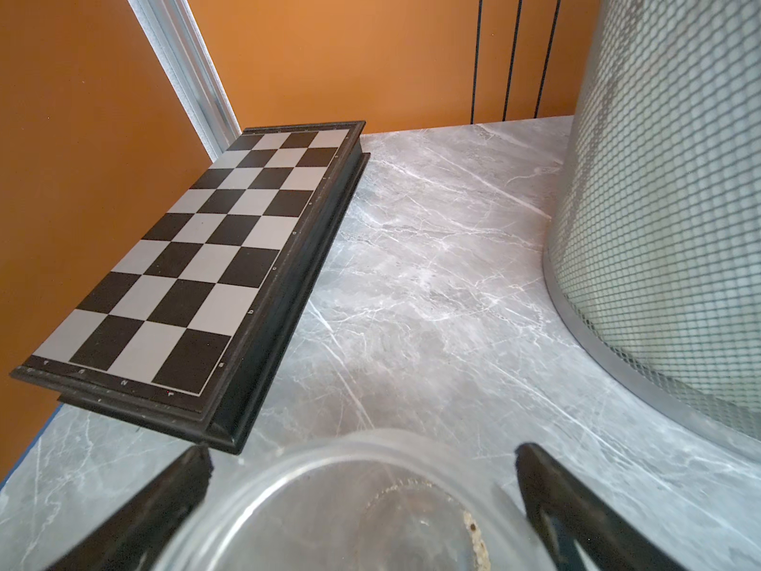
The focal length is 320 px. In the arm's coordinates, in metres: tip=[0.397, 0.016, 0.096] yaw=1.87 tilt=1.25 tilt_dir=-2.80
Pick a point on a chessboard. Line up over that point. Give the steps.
Chessboard: pixel (195, 258)
Spot straight below the gripper: (391, 519)
Offset right in the picture ≈ -0.141 m
Offset up in the picture ≈ 0.158 m
Picture right, in the arm's axes = (cos(yaw), sin(yaw)) = (cos(1.87), sin(1.87)) = (-0.295, 0.956)
Picture up, in the arm's axes = (-sin(yaw), cos(yaw)) = (-0.956, -0.295)
Move = offset right × picture right + offset up × picture up = -0.141 × (-0.295, 0.956) + 0.158 × (-0.956, -0.295) = (-0.109, -0.181) m
Target = tip + move = (0.397, 0.016) + (-0.109, -0.181) = (0.288, -0.165) m
Distance to move = √((-0.109)² + (-0.181)²) = 0.211 m
Lined up before moving (within 0.02 m)? 0.211 ≥ 0.02, so no
